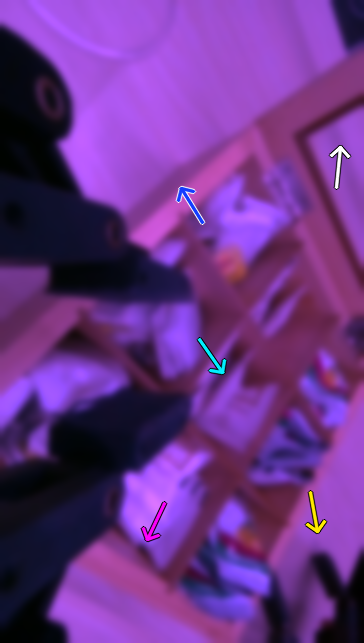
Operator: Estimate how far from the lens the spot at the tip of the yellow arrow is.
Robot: 38.0 centimeters.
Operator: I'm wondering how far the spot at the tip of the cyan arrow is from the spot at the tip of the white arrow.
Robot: 31.1 centimeters.
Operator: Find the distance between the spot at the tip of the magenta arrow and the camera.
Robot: 19.2 centimeters.
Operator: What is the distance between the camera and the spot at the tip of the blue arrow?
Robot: 16.8 centimeters.
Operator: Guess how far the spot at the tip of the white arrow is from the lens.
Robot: 37.3 centimeters.
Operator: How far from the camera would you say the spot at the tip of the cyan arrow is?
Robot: 23.8 centimeters.
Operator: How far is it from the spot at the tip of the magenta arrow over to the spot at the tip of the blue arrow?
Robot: 19.9 centimeters.
